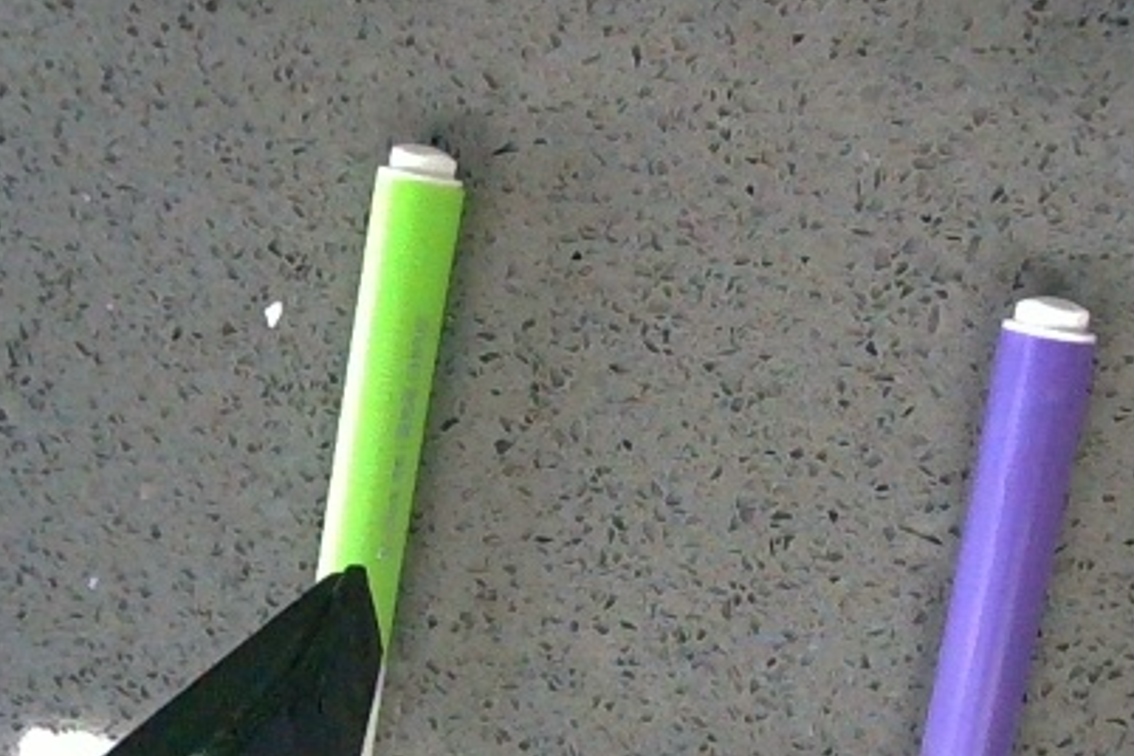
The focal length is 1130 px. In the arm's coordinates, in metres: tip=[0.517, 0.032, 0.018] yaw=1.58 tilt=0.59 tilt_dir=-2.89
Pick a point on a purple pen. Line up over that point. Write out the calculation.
Purple pen: pixel (997, 650)
Spot straight below the gripper: (837, 518)
Error right in the image ≈ 0.028 m
Error up in the image ≈ -0.021 m
Image right, in the arm's axes = (cos(yaw), sin(yaw)) = (cos(1.58), sin(1.58)) = (-0.009, 1.000)
Image up, in the arm's axes = (-sin(yaw), cos(yaw)) = (-1.000, -0.009)
Move = error right × image right + error up × image up = 0.028 × (-0.009, 1.000) + (-0.021) × (-1.000, -0.009) = (0.021, 0.028) m
Goal = tip + move = (0.517, 0.032) + (0.021, 0.028) = (0.538, 0.060) m
Length of the move = √(0.021² + 0.028²) = 0.035 m
Lined up before the move (within 0.02 m)? 0.035 ≥ 0.02, so no
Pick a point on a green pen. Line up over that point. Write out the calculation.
Green pen: pixel (390, 410)
Spot straight below the gripper: (837, 518)
Error right in the image ≈ -0.077 m
Error up in the image ≈ 0.017 m
Image right, in the arm's axes = (cos(yaw), sin(yaw)) = (cos(1.58), sin(1.58)) = (-0.009, 1.000)
Image up, in the arm's axes = (-sin(yaw), cos(yaw)) = (-1.000, -0.009)
Move = error right × image right + error up × image up = -0.077 × (-0.009, 1.000) + 0.017 × (-1.000, -0.009) = (-0.016, -0.077) m
Goal = tip + move = (0.517, 0.032) + (-0.016, -0.077) = (0.501, -0.045) m
Length of the move = √((-0.016)² + (-0.077)²) = 0.079 m
Lined up before the move (within 0.02 m)? 0.079 ≥ 0.02, so no
